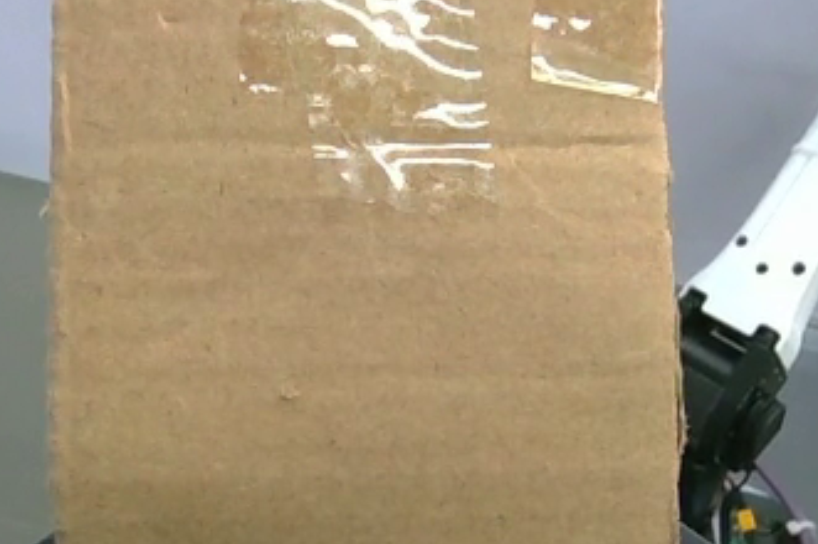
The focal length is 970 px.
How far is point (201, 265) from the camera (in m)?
0.092
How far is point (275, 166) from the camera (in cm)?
9.2
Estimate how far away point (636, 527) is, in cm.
9.6
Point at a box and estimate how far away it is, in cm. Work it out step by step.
Position in the image: (369, 359)
Edge pixels: (53, 370), (675, 370)
Apparent size = 675 - 53 = 622 px
Real size ~ 6.1 cm
Distance from the camera = focal length * real size / apparent size = 970 * 6.1 / 622 = 9.5 cm
